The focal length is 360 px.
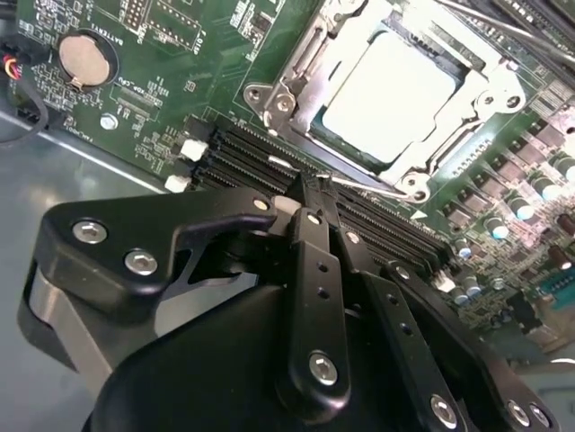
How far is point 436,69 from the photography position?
5.29 inches

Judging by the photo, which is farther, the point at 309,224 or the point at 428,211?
the point at 428,211

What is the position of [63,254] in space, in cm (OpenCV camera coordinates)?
(-4.0, 0.7, 6.4)

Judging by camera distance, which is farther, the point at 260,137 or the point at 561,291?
the point at 561,291

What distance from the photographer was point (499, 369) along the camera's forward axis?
88mm

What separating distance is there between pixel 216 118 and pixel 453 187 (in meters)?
0.118

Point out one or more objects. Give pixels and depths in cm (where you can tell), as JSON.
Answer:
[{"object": "cpu cover", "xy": [296, 76], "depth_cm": 14.2}, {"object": "thin wire locking lever", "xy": [373, 188]}, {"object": "coin battery", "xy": [86, 60], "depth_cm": 14.2}]

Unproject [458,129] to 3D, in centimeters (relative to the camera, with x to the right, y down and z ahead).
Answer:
(7.4, -3.7, 15.2)

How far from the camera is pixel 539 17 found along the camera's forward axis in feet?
0.423

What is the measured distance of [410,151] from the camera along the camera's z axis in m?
0.157

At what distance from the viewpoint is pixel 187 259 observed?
92mm

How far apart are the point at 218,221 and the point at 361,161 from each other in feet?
0.301

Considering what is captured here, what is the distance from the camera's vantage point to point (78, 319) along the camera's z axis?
0.214ft

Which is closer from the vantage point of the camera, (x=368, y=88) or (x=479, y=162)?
(x=368, y=88)

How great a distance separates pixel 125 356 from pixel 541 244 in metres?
0.211

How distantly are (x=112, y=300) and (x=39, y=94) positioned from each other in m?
0.140

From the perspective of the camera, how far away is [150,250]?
0.074 metres

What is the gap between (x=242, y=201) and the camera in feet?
0.353
